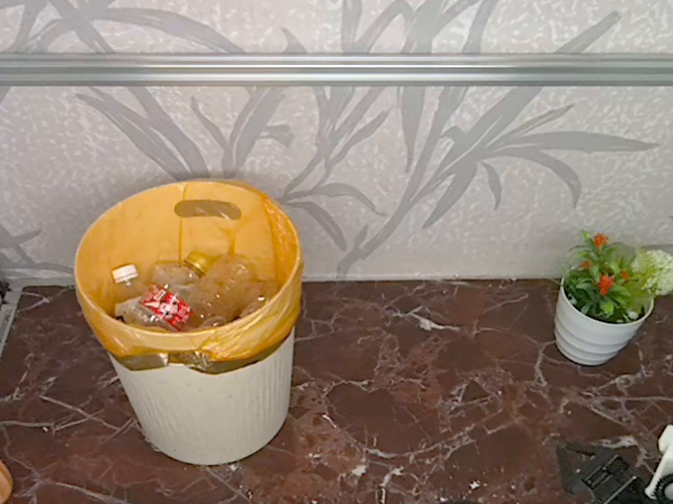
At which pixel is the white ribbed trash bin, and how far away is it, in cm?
(207, 415), 90.5 cm
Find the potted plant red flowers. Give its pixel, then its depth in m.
(609, 289), 1.016 m
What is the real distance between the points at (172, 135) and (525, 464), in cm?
68.3
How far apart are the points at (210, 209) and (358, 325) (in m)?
0.332
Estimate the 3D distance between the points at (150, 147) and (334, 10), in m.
0.330
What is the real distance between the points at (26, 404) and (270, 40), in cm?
61.7
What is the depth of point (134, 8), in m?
0.917
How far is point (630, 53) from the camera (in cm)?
96.7
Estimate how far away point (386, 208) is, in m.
1.166
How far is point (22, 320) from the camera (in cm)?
118.9
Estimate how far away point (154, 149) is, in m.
1.074
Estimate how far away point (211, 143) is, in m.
1.074
